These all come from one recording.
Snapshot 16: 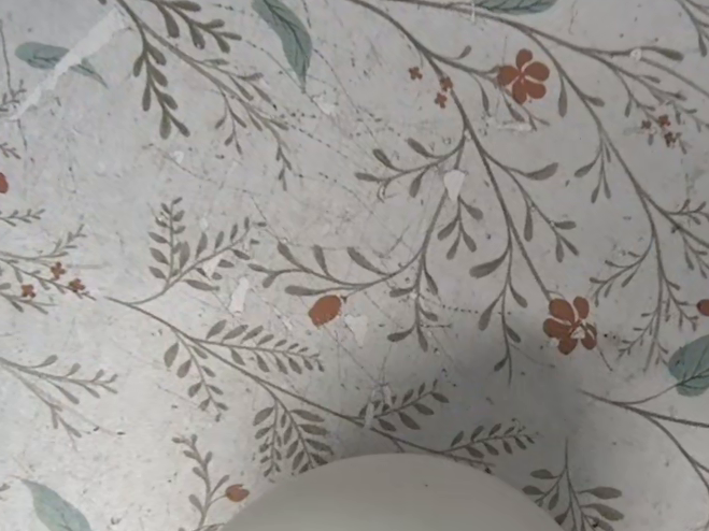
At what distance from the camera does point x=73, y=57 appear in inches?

9.5

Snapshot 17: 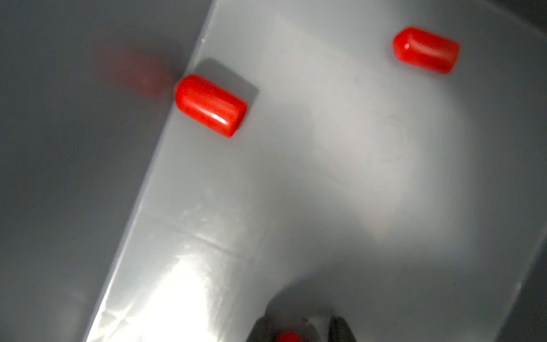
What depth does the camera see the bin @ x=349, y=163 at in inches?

3.5

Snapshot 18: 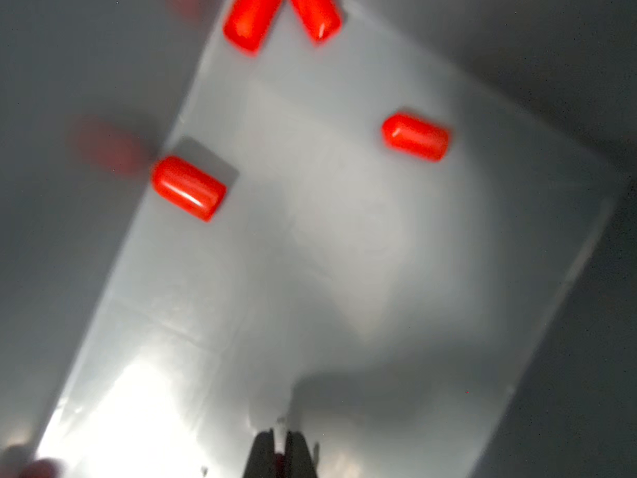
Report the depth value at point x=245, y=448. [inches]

4.0

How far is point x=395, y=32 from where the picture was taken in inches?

4.0

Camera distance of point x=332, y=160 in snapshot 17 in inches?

3.5

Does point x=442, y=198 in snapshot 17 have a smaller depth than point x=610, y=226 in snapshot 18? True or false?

True

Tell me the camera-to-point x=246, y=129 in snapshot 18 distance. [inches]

3.9

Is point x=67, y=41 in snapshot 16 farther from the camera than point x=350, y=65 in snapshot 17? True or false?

True

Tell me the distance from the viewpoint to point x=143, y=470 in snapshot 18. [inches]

3.9

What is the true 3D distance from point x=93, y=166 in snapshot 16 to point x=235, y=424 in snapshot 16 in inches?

3.2

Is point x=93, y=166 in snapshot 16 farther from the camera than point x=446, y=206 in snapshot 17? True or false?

True

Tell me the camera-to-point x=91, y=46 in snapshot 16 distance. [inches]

9.6

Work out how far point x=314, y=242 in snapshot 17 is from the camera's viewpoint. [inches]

3.6

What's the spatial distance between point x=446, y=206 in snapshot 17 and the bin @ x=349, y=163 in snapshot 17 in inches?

1.4

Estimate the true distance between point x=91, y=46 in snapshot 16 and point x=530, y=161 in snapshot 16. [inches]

5.2

